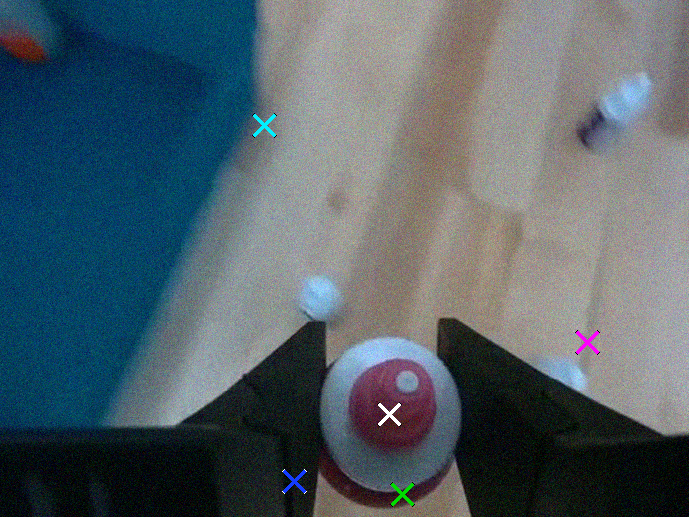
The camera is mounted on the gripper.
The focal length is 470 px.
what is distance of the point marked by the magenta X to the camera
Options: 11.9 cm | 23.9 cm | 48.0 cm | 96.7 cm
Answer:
23.9 cm
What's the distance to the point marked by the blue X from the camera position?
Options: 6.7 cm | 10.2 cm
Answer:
6.7 cm
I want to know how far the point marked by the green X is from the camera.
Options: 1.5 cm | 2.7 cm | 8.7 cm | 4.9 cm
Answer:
8.7 cm
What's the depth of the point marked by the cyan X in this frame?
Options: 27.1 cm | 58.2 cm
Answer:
27.1 cm
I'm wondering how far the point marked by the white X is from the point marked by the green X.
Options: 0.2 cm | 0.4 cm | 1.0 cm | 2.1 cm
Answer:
2.1 cm
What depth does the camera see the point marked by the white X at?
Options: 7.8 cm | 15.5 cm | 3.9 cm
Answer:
7.8 cm
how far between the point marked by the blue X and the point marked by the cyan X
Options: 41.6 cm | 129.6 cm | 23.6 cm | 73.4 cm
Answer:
23.6 cm
